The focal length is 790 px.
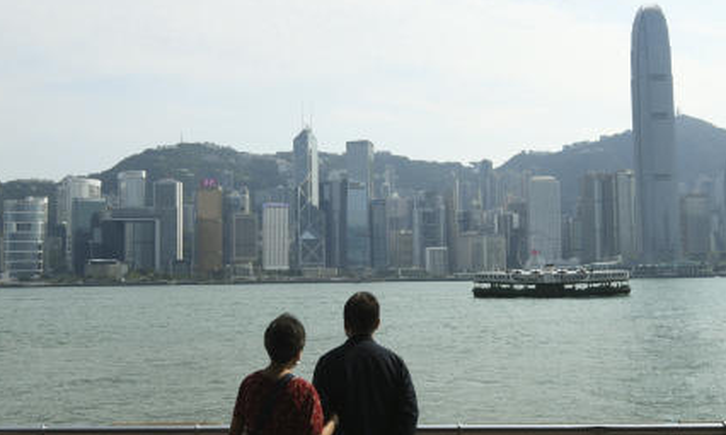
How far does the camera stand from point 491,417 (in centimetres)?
2617

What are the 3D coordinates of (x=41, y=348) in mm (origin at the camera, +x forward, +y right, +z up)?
(53561, -22424, -9239)

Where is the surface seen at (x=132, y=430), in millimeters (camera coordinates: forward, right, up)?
(5853, -1771, -1639)

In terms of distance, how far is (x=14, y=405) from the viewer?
2916 centimetres

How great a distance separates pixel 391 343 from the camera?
180 feet

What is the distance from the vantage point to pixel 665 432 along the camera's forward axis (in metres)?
5.65

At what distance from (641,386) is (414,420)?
3395cm

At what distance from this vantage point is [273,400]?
4.20m

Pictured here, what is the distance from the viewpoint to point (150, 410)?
88.7ft

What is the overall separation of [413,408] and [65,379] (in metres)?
36.4

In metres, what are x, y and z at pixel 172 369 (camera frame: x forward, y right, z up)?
(40.90, -10.10, -8.11)

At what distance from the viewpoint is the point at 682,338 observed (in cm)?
5999

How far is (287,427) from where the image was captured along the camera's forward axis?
13.7 feet

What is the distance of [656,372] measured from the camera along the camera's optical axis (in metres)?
40.4
